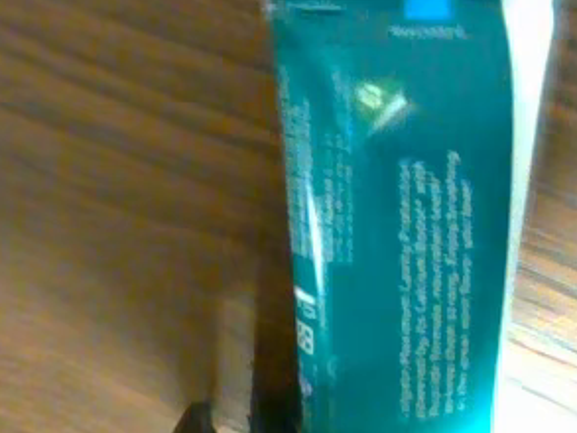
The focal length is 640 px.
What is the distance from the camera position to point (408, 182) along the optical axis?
76mm

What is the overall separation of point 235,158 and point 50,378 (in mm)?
49

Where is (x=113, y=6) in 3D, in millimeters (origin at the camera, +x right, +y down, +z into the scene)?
(-24, -28, 83)

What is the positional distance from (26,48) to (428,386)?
0.232ft

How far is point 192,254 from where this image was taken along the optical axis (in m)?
0.092

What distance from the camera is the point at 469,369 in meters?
0.085

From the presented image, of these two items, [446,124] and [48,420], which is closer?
[446,124]

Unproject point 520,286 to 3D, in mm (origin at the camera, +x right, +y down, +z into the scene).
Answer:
(30, 9, 88)

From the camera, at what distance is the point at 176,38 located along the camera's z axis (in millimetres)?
83

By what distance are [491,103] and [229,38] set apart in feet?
0.109

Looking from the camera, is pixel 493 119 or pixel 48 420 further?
pixel 48 420

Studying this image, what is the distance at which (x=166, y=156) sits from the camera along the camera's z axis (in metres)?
0.088

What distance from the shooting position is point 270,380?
0.096 m

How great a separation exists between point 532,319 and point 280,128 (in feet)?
0.138

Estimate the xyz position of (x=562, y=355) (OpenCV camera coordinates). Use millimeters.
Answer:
(36, 18, 90)

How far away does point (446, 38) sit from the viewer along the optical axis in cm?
7.3

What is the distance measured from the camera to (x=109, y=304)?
3.78 inches

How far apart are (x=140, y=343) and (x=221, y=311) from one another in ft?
0.047

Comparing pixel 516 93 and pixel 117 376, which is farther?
pixel 117 376

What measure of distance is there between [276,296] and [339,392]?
0.017m

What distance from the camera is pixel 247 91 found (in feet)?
0.277
